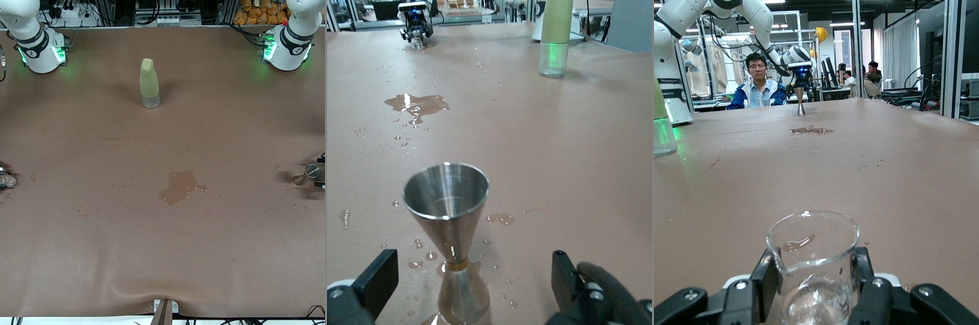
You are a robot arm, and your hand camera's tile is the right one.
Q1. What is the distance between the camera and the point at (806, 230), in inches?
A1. 6.5

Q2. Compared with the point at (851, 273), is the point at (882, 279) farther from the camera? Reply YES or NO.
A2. NO

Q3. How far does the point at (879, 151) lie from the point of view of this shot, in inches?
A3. 19.9

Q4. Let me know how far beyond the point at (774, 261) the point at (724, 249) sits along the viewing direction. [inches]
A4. 3.9

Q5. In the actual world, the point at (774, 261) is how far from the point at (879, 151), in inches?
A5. 15.7

